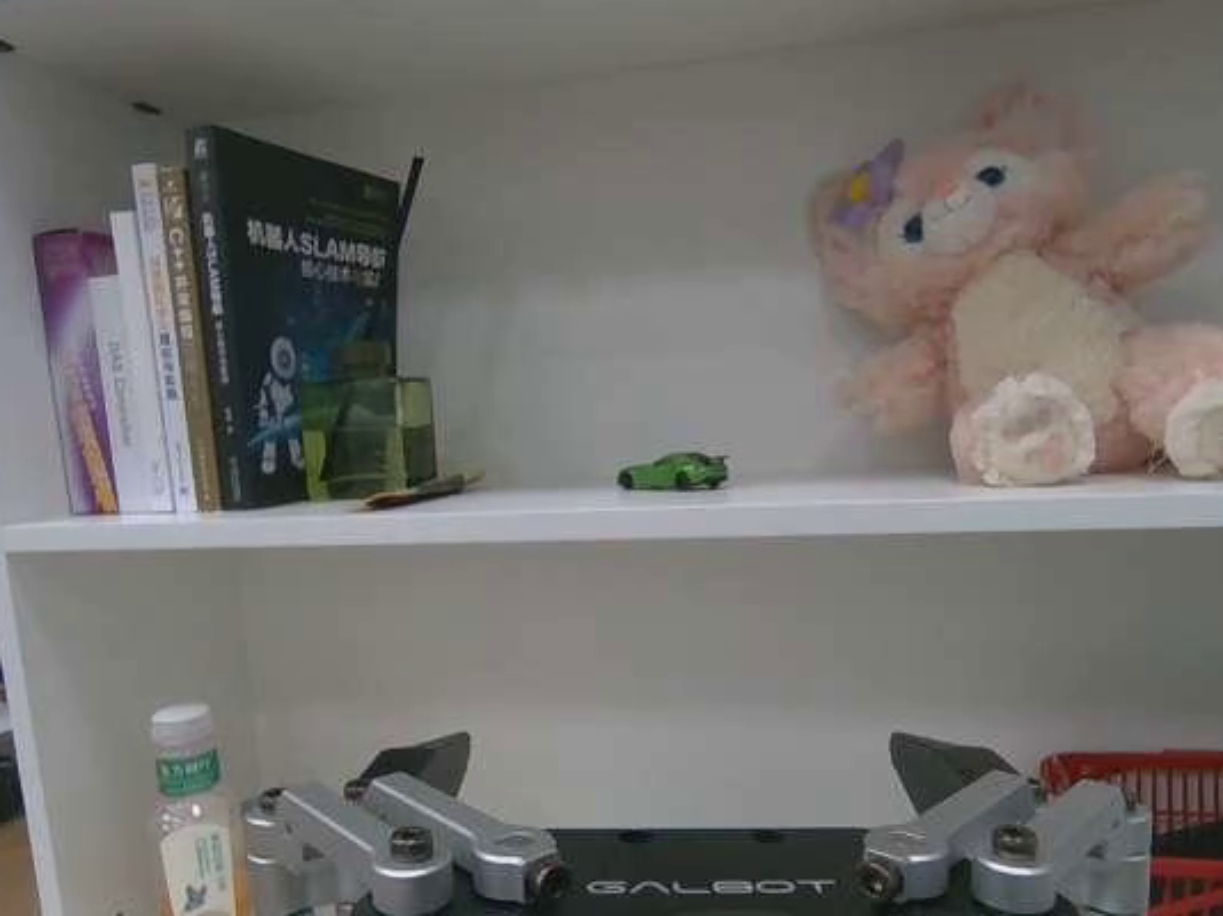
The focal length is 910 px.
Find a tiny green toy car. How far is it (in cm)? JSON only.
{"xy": [676, 468], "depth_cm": 60.6}
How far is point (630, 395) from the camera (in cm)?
75.3
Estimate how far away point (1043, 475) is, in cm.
51.6
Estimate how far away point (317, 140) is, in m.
0.78
